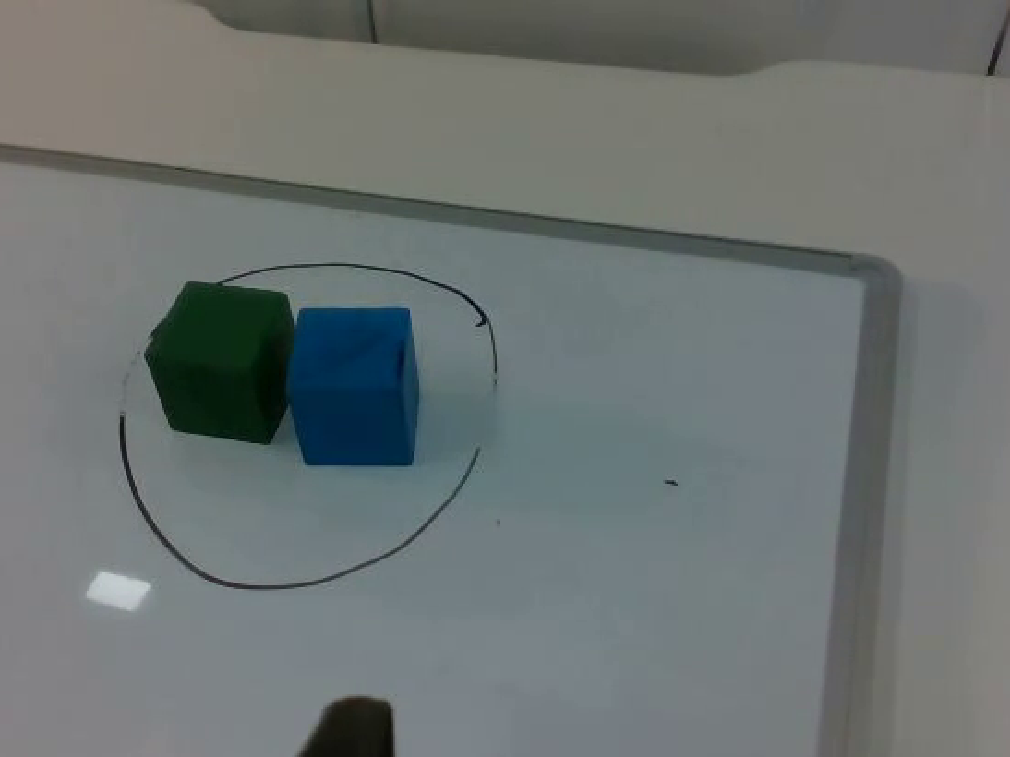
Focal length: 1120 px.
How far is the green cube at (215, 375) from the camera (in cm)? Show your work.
Real span ≈ 6.7 cm
Edges: (209, 435), (226, 286)
Span in the image = √((226 − 209)² + (435 − 286)²) = 150 px
Depth = focal length × real span ÷ span in the image = 1120 × 6.7 ÷ 150 = 50.0 cm
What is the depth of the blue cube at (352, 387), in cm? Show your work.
Real span ≈ 6.7 cm
Edges: (352, 309), (352, 464)
Span in the image = 464 − 309 = 155 px
Depth = focal length × real span ÷ span in the image = 1120 × 6.7 ÷ 155 = 48.4 cm
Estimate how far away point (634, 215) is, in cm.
61.0
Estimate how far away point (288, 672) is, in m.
0.432
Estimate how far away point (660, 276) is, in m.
0.570
